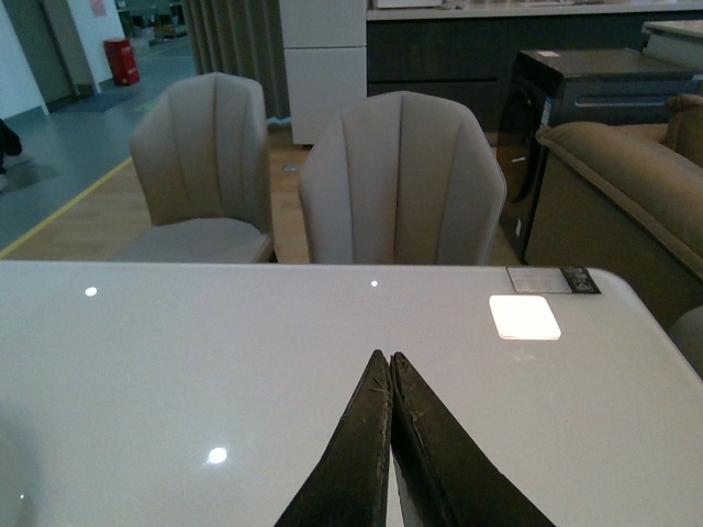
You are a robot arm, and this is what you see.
Tell me the distance from the camera to the spot at column 555, row 280. ~0.753 m
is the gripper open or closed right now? the gripper is closed, with its two dark fingertips together.
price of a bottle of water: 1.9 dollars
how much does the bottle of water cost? 1.9 dollars
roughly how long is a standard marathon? about 42 kilometres
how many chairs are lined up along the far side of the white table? there are two chairs along the far side of the table.
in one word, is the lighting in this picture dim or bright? dim
